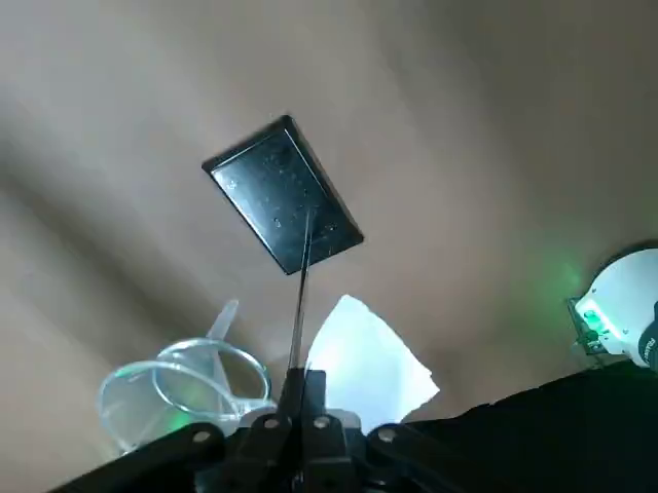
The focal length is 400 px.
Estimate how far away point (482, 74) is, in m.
0.46
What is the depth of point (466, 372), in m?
0.76
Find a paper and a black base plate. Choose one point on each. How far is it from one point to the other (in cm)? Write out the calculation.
Paper: at (377, 380), depth ≈ 17.1 cm
Black base plate: at (270, 175), depth ≈ 51.8 cm
Gap across the image ≈ 18.1 cm
Depth gap = 51.8 - 17.1 = 34.7 cm
Straight-line distance = √(gap across the image² + depth gap²) = √(18.1² + 34.7²) = 39.1 cm
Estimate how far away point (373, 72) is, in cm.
46.0
